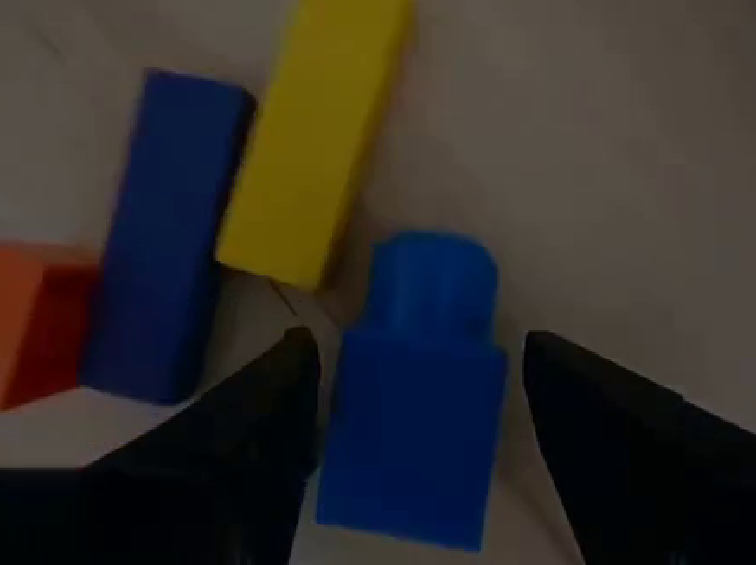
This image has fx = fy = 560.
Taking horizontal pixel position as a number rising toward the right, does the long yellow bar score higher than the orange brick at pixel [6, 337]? Yes.
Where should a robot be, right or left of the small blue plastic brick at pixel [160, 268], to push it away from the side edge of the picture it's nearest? Left.
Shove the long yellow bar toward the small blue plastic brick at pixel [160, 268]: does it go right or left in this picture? Left.
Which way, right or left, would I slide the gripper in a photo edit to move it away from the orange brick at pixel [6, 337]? Right.
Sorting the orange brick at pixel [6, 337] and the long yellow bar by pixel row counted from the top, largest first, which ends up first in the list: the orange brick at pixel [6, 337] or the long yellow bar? The orange brick.
